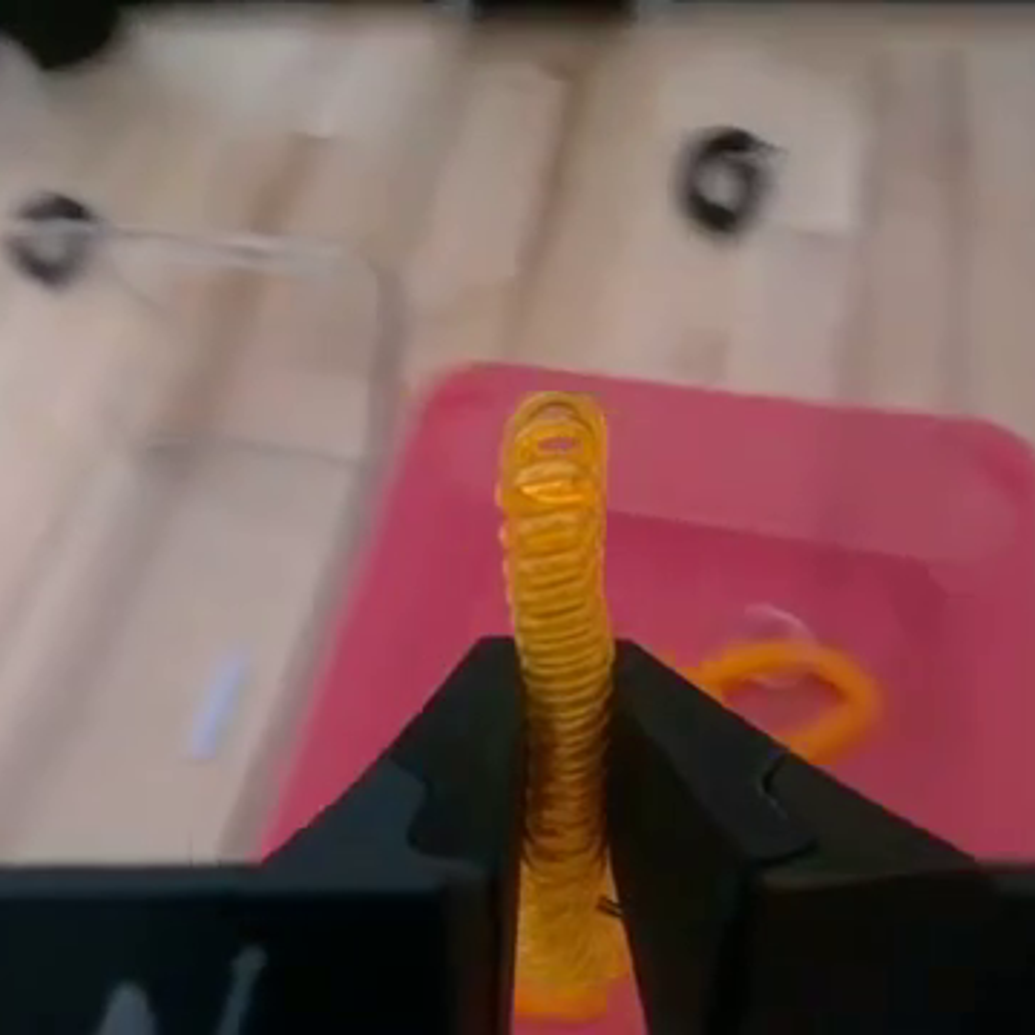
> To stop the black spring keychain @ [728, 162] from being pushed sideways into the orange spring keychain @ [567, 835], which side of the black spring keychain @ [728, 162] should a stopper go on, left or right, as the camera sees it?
Left.
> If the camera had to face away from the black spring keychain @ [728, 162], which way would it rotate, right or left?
Left.
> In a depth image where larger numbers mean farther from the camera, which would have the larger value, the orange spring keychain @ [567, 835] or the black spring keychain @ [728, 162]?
The black spring keychain.
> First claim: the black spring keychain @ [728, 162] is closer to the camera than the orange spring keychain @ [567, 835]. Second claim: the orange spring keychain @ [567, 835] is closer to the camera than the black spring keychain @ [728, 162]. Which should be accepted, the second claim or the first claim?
The second claim.
